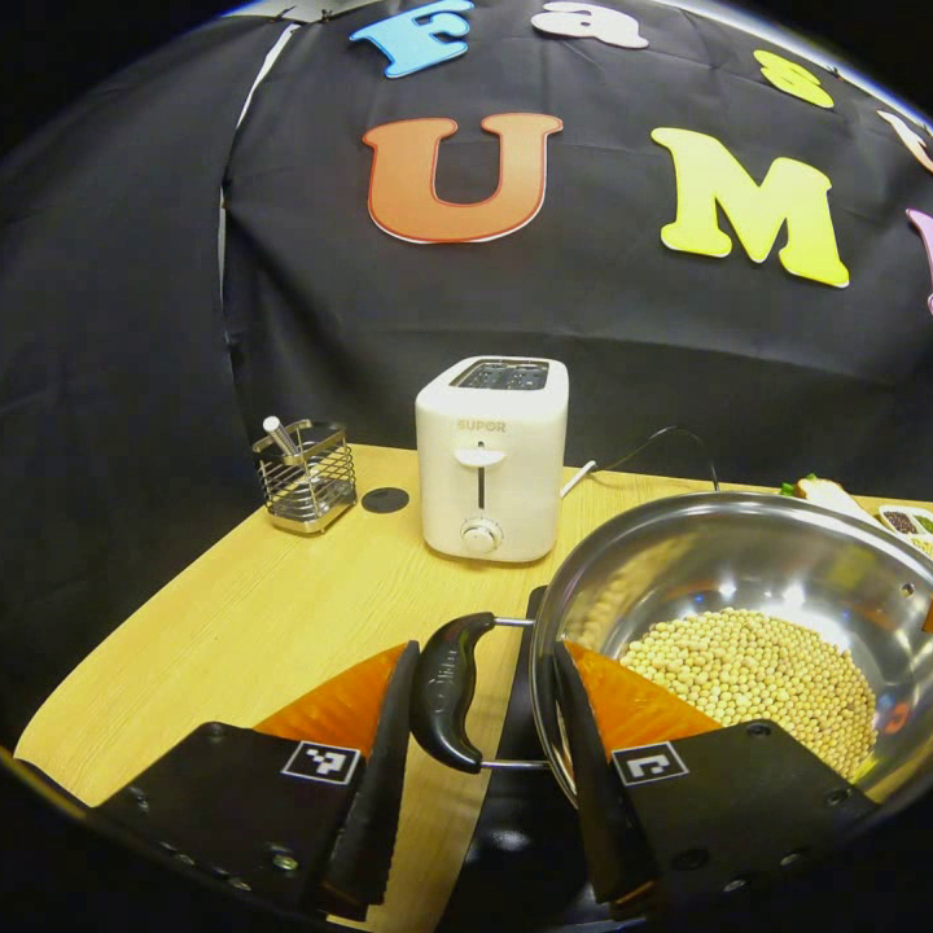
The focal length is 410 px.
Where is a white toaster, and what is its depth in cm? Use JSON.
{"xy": [493, 406], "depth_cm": 28.9}
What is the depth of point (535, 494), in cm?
32.0
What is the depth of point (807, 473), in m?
0.566
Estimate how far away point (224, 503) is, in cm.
58.6
